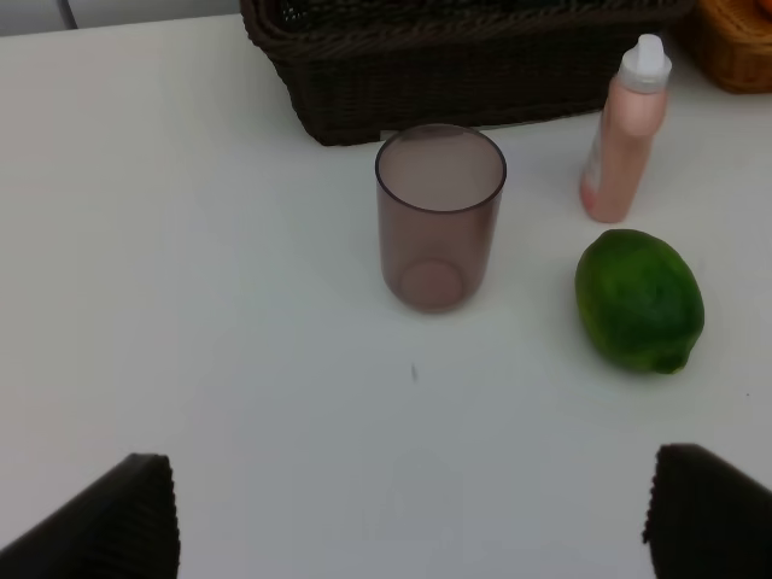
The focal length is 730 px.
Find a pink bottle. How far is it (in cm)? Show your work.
Pixel: (626, 132)
Edge pixels: (599, 220), (656, 36)
Apparent size = √((656 − 599)² + (220 − 36)²) = 193 px
Real size ≈ 12.7 cm
Depth = focal length × real size ÷ apparent size = 730 × 12.7 ÷ 193 = 48.0 cm
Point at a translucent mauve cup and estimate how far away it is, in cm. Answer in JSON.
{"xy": [440, 217], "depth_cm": 39.1}
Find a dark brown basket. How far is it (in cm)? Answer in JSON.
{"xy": [483, 85], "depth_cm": 52.8}
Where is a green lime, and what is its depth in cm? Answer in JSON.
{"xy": [639, 303], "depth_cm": 40.3}
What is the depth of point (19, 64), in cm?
64.0
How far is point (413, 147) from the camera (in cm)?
42.0
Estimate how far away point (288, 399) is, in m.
0.426
